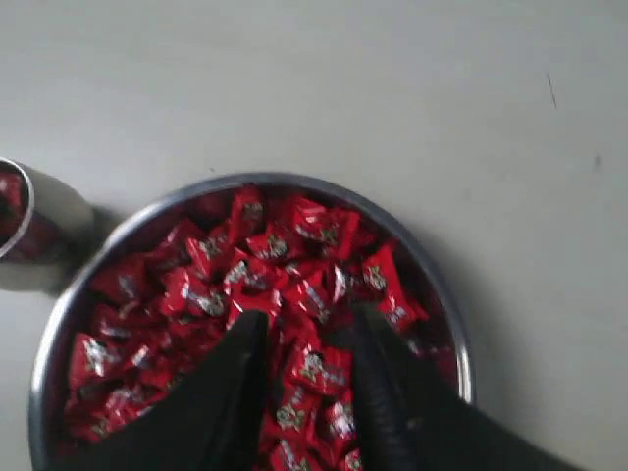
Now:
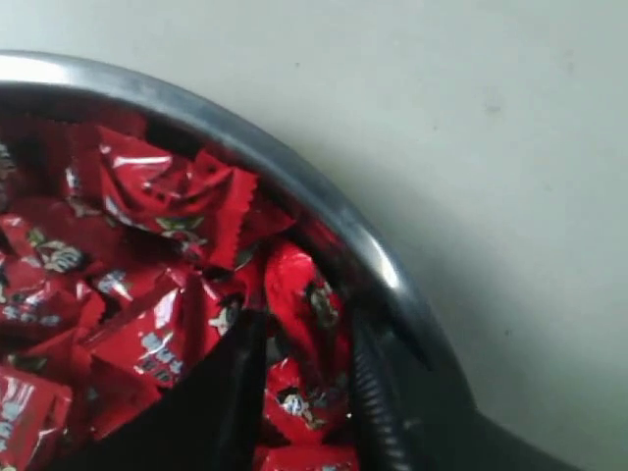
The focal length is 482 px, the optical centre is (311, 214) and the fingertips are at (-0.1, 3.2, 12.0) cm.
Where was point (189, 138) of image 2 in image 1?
[332, 200]
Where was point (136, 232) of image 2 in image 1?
[308, 241]
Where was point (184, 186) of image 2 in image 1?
[330, 219]
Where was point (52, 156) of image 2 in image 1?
[275, 212]
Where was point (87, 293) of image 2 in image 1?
[280, 273]
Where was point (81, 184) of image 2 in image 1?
[286, 222]
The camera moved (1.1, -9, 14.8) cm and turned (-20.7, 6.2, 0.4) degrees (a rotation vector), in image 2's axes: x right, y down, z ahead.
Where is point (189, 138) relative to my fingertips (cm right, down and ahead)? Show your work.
In image 1: (332, 200)
Lens distortion: small
Corrected for the turn = (332, 200) rotated by (20.7, -6.2, -0.4) degrees = (278, 15)
Parallax in y = 15 − 138 = -123 px
Pixels from centre = 15 − 214 = -199 px
Depth = (focal length × move down − pixels from centre × move ahead) ÷ parallax = (482 × (-9) − (-199) × 14.8) ÷ (-123) = (-4338 − (-2945.2)) ÷ (-123) = -1392.8 ÷ (-123) = 11.3 cm
Right of the camera = (x − centre x) × depth ÷ focal length = (189 − 311) × 11.3 ÷ 482 = -2.9 cm
Down from the camera = (y − centre y) × depth ÷ focal length = (138 − 214) × 11.3 ÷ 482 = -1.8 cm
Offset = (right, down, depth) − fingertips = (-2.9, -1.8, 11.3) − (-0.1, 3.2, 12.0) = (-2.8, -5.0, -0.7) cm
If I closed now, would that point be between the fingertips? no
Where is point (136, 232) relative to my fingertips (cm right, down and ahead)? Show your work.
In image 1: (308, 241)
Lens distortion: small
Corrected for the turn = (308, 241) rotated by (20.7, -6.2, -0.4) degrees = (253, 62)
Parallax in y = 62 − 232 = -170 px
Pixels from centre = 62 − 214 = -152 px
Depth = (focal length × move down − pixels from centre × move ahead) ÷ parallax = (482 × (-9) − (-152) × 14.8) ÷ (-170) = (-4338 − (-2249.6)) ÷ (-170) = -2088.4 ÷ (-170) = 12.3 cm
Right of the camera = (x − centre x) × depth ÷ focal length = (136 − 311) × 12.3 ÷ 482 = -4.5 cm
Down from the camera = (y − centre y) × depth ÷ focal length = (232 − 214) × 12.3 ÷ 482 = 0.5 cm
Offset = (right, down, depth) − fingertips = (-4.5, 0.5, 12.3) − (-0.1, 3.2, 12.0) = (-4.4, -2.7, 0.3) cm
If I closed now, would that point be between the fingertips? no
